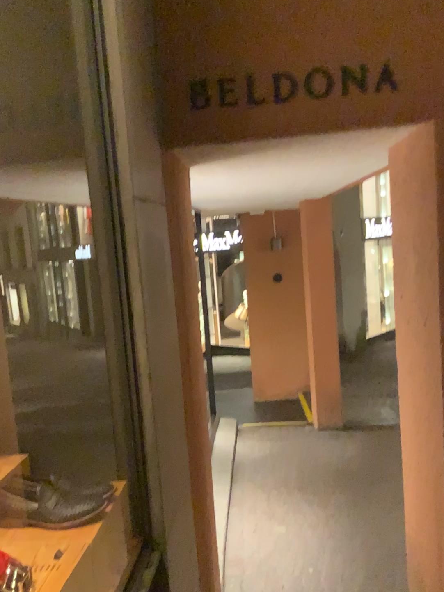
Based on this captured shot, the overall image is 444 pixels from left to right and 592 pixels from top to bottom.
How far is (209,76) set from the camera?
225cm

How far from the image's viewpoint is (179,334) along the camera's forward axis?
7.55 feet

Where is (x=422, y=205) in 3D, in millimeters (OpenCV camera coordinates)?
(766, -345, 2533)

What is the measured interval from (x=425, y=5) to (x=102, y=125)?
1.20 meters

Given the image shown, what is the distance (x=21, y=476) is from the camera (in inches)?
68.6

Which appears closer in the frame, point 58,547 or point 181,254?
point 58,547

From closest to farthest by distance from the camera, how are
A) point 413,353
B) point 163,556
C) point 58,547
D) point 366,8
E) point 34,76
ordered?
point 58,547 → point 34,76 → point 163,556 → point 366,8 → point 413,353

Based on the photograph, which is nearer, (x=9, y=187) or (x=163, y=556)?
(x=9, y=187)

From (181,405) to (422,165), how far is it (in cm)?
128

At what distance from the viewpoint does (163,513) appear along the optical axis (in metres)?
1.98

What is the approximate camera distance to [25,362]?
6.06 feet

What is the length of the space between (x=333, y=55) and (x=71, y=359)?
1330 mm

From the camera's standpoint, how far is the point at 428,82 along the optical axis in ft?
7.30

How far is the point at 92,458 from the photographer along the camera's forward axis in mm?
1865

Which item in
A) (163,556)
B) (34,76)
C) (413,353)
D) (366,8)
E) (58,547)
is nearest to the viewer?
(58,547)

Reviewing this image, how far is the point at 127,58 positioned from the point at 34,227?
0.53 m

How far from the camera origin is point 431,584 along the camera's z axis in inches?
105

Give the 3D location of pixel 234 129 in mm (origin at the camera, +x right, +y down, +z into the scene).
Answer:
(43, -578, 2284)

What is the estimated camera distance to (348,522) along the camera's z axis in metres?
4.27

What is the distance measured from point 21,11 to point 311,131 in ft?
3.39

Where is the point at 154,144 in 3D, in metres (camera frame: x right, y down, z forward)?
(-0.22, -0.50, 2.18)

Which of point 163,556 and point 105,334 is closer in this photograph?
point 105,334

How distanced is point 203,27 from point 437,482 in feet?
5.98
